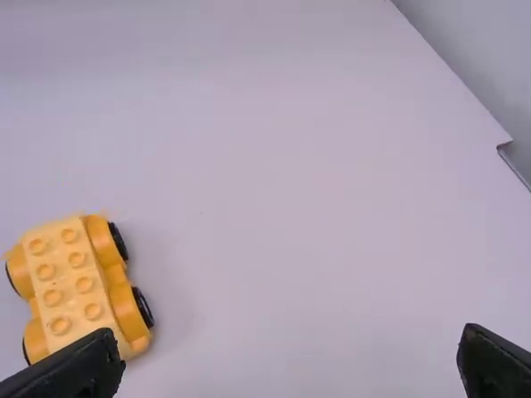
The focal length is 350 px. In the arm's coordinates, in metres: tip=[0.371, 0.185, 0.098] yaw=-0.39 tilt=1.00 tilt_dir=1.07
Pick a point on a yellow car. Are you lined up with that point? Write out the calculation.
Yellow car: pixel (66, 267)
Spot straight below the gripper: (252, 389)
Offset right in the picture ≈ -0.106 m
Offset up in the picture ≈ 0.055 m
Picture right, in the arm's axes = (cos(yaw), sin(yaw)) = (cos(-0.39), sin(-0.39)) = (0.925, -0.380)
Picture up, in the arm's axes = (-sin(yaw), cos(yaw)) = (0.380, 0.925)
Move = offset right * picture right + offset up * picture up = -0.106 * (0.925, -0.380) + 0.055 * (0.380, 0.925) = (-0.077, 0.091) m
Target = tip + move = (0.371, 0.185) + (-0.077, 0.091) = (0.294, 0.276) m
Length of the move = sqrt((-0.077)^2 + 0.091^2) = 0.119 m
Lined up (within 0.02 m)? 0.119 >= 0.02, so no
